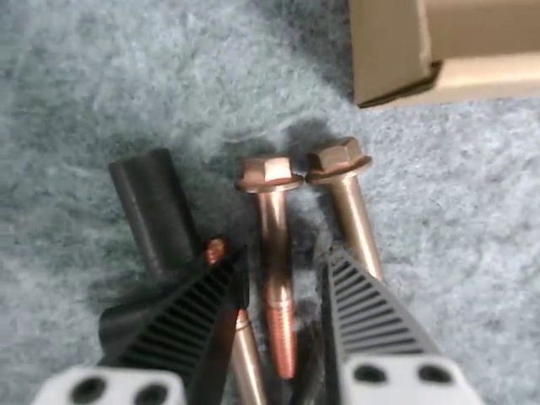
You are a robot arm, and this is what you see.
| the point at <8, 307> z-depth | 5in |
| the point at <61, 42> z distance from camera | 4in |
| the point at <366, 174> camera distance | 5in |
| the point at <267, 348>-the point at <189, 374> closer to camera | The point at <189, 374> |
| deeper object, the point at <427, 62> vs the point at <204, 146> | The point at <204, 146> |
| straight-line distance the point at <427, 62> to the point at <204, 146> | 3in |
